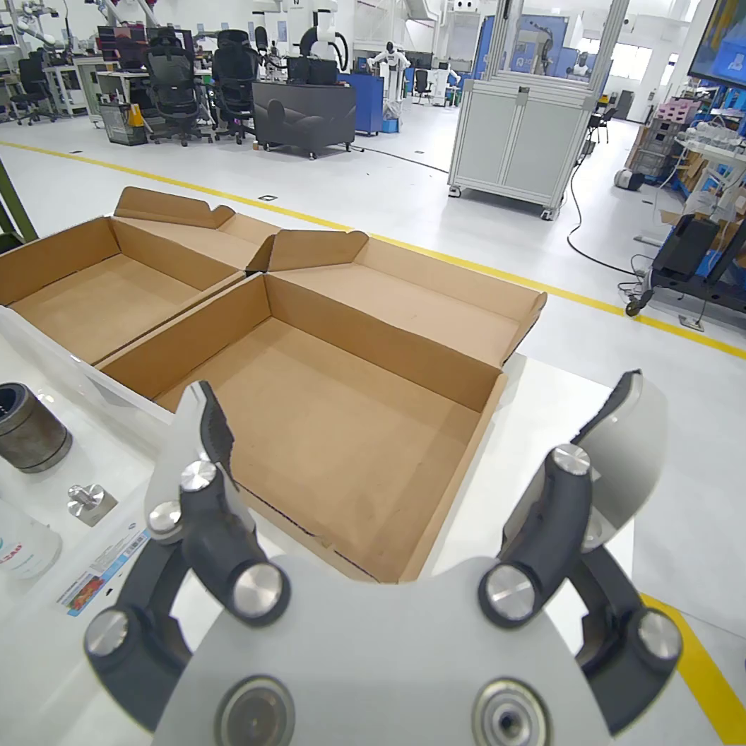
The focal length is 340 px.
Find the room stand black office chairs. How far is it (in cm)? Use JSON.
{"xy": [172, 78], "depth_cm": 319.6}
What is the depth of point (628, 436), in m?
0.08
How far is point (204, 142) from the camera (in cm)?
352.5
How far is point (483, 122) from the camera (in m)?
2.25
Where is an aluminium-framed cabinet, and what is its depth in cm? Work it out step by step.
Position in the image: (517, 135)
Edges: (473, 79), (592, 112)
Apparent size = √((592 − 473)² + (112 − 79)²) = 123 px
Real size ≈ 79.0 cm
Distance = focal length × real size ÷ apparent size = 340 × 79.0 ÷ 123 = 218.4 cm
